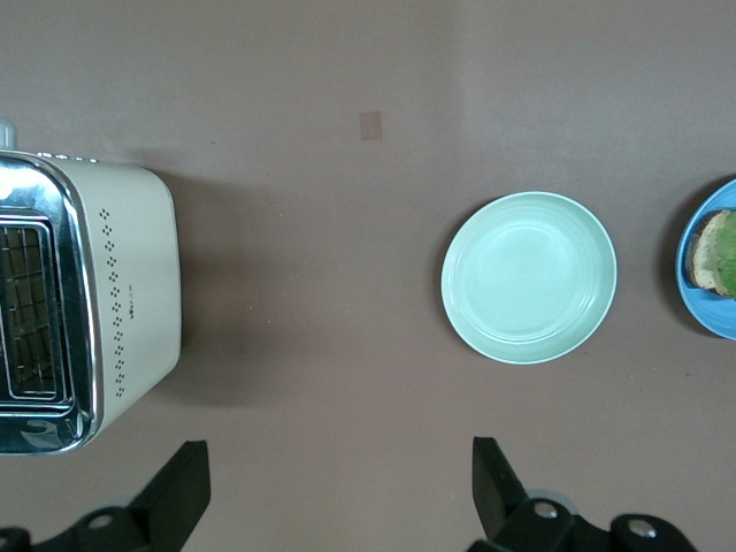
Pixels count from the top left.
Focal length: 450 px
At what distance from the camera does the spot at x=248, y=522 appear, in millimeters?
586 millimeters.
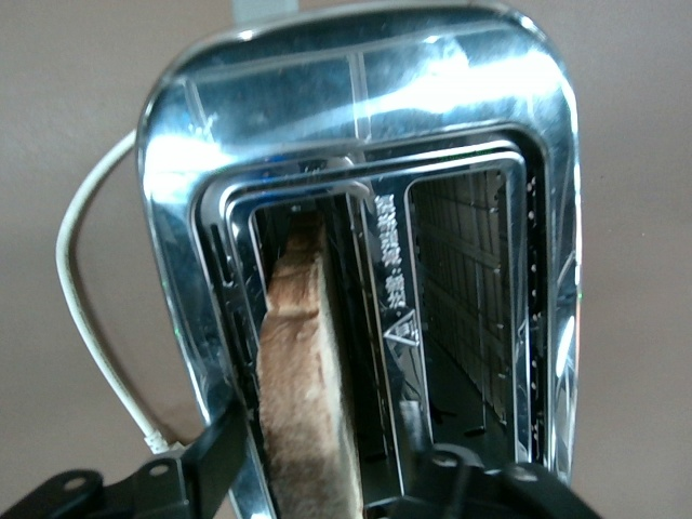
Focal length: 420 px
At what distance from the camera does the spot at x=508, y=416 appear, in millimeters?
176 millimeters.
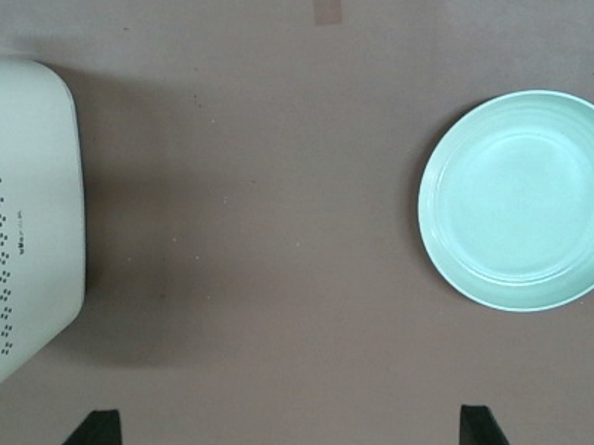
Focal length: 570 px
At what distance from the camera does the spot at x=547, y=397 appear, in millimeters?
552 millimeters.
